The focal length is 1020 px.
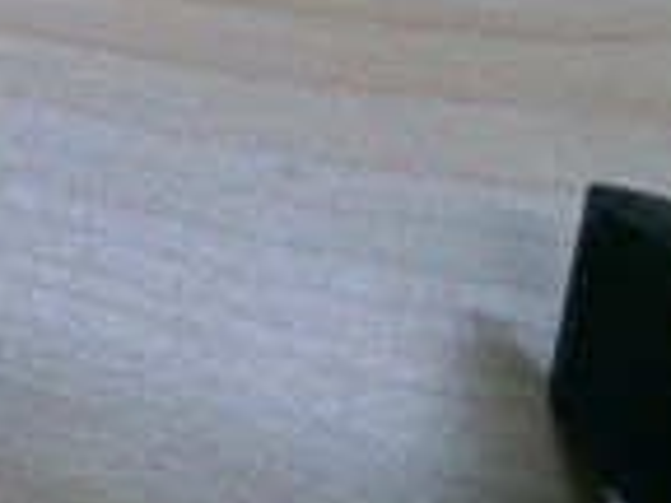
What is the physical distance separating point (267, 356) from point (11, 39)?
0.048 meters

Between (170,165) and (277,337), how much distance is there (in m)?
0.023

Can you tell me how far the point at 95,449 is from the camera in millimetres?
97

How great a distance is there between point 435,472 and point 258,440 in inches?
0.68

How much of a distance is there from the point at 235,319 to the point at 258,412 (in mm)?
10

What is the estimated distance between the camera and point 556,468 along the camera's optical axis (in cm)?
10.8

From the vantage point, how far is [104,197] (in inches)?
4.29

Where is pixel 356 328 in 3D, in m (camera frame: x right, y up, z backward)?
(0.002, -0.008, -0.109)

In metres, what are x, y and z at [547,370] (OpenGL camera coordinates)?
(0.021, -0.012, -0.112)

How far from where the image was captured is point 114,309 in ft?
0.341

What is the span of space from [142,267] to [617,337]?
0.150ft

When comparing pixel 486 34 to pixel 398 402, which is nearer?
pixel 398 402

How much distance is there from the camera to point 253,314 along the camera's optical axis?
0.352 feet

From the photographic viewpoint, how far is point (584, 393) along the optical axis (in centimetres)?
10.0

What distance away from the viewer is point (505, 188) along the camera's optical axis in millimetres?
121

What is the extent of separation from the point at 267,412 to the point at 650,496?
0.034 metres

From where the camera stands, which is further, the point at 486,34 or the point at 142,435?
the point at 486,34

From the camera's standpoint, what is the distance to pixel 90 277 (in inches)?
4.12

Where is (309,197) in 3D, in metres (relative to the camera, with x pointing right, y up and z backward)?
(-0.003, 0.006, -0.115)

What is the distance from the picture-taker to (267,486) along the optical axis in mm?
100
